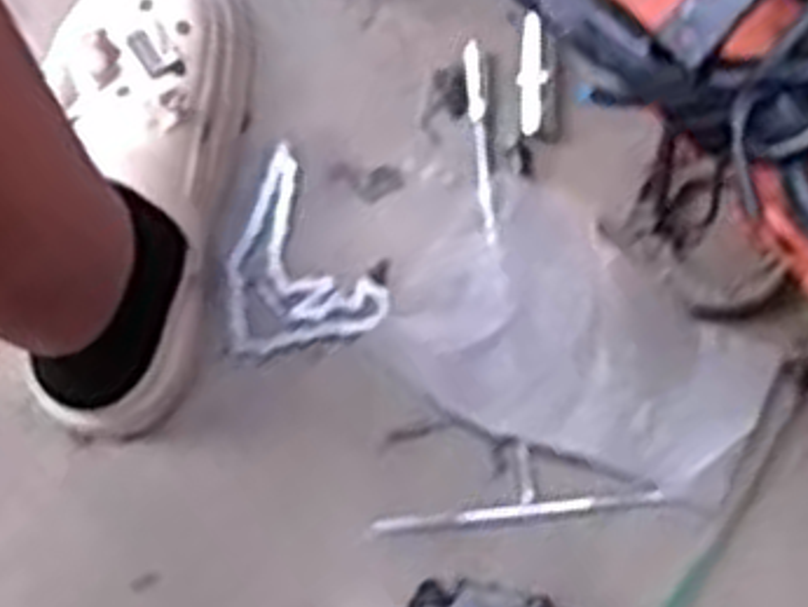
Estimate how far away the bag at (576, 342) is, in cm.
96.4
